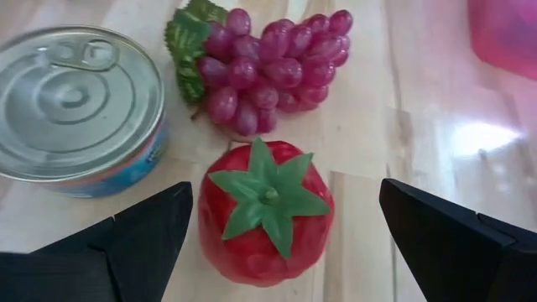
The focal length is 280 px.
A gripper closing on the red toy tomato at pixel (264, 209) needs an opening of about 5.8 centimeters.
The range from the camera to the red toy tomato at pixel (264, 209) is 10.5 centimeters.
